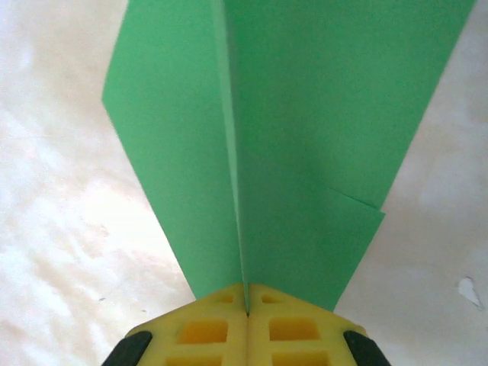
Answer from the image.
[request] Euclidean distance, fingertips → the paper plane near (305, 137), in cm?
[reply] 5.4
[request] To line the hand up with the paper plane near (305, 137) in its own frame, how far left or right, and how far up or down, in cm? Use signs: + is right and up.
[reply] (1.9, 4.5)
